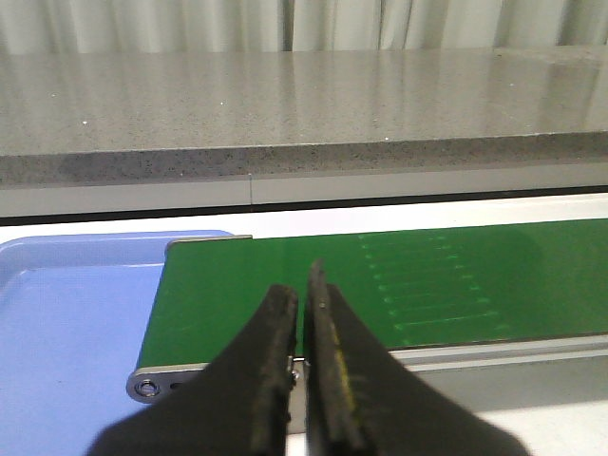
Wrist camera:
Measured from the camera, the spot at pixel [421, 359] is 32.0 cm away.
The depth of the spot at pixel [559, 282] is 37.9 cm.
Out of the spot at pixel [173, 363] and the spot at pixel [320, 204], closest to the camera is the spot at pixel [173, 363].
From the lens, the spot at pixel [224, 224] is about 60.1 cm away.
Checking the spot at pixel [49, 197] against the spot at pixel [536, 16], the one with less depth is the spot at pixel [49, 197].
